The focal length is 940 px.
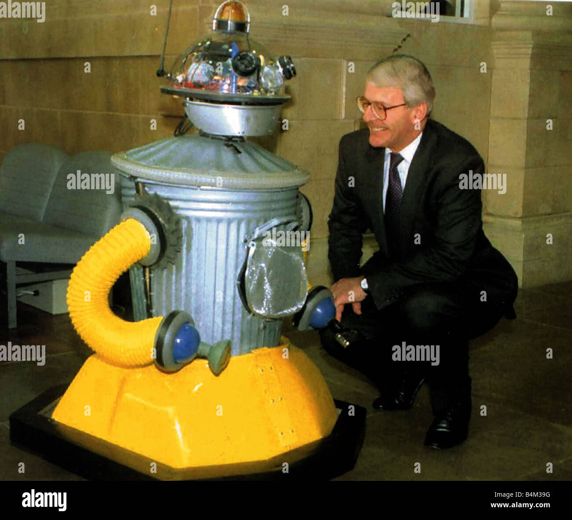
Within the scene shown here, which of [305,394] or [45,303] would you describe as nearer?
[305,394]

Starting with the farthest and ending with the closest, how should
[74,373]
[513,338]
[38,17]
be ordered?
1. [38,17]
2. [513,338]
3. [74,373]

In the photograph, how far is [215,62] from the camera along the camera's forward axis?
3.47 metres

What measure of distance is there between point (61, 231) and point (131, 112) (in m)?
1.03

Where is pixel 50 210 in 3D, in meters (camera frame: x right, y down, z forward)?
(-1.52, -0.32, 6.04)

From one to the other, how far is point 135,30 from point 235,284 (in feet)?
10.1

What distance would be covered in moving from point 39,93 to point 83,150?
77 cm

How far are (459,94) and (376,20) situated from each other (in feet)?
3.31

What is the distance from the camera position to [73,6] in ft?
21.7

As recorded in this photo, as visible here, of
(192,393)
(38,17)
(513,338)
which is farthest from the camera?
(38,17)

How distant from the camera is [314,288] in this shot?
3.73 m

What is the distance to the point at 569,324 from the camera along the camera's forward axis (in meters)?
5.85

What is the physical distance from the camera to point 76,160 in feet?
19.7

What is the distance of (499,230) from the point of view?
23.0 feet

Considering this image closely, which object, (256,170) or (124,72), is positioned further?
(124,72)

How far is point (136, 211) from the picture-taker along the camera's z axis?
3.32 m

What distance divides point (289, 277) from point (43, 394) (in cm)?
121

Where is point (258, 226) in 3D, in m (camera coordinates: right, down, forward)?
(-0.10, -0.12, 3.42)

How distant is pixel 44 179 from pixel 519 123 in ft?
11.2

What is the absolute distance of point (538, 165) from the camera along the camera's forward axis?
6980mm

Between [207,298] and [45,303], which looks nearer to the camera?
[207,298]

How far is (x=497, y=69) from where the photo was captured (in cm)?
694

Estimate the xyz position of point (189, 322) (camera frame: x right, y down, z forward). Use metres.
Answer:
(-0.34, 0.22, 3.32)
